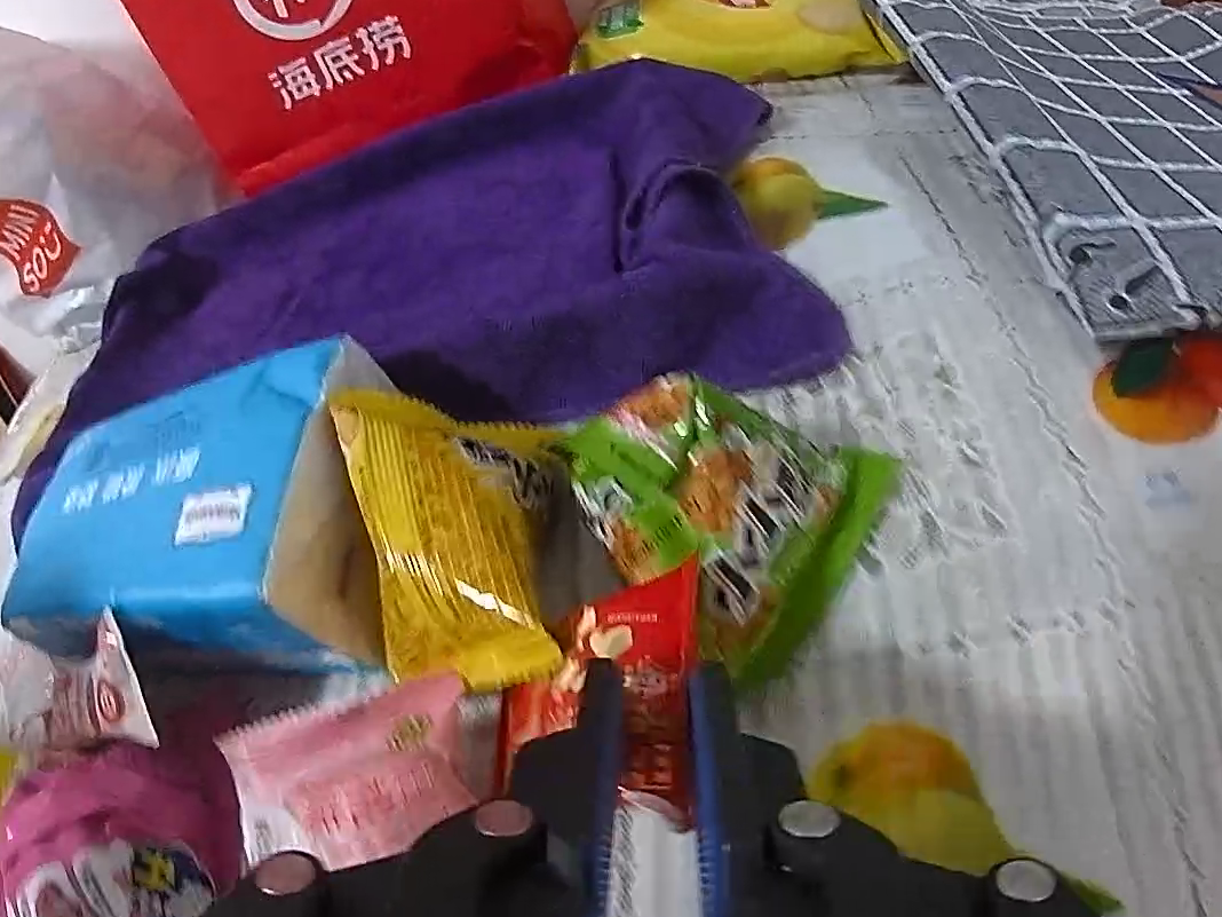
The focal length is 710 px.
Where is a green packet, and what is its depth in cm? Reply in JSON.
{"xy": [682, 472], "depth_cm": 14.7}
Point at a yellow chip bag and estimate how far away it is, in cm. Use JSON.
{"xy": [453, 497], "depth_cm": 15.4}
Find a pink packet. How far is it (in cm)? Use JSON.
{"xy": [344, 787], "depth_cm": 13.7}
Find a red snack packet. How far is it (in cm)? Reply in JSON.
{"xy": [643, 626], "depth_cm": 13.1}
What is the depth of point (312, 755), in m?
0.142
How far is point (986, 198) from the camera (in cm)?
23.6
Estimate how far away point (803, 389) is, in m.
0.201
